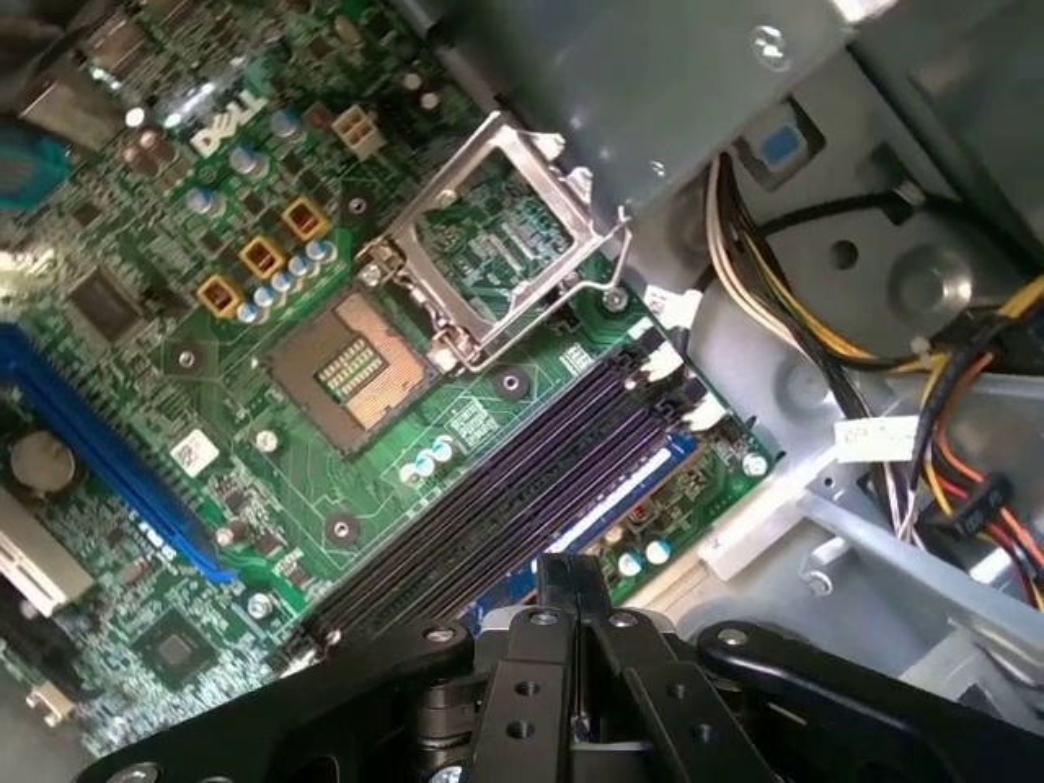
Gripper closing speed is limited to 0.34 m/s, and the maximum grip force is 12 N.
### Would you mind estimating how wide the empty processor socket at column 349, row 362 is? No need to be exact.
I'd say 4 centimetres.

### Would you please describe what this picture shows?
A black robotic gripper is positioned over a green Dell computer motherboard inside a metal case, with an open processor socket, memory slots and bundles of cables in view.

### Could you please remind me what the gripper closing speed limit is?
0.34 m/s

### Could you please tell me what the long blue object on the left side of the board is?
It is a blue expansion card slot on the motherboard.

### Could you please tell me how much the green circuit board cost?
Can't tell from the photo.

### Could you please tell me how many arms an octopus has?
Eight arms.

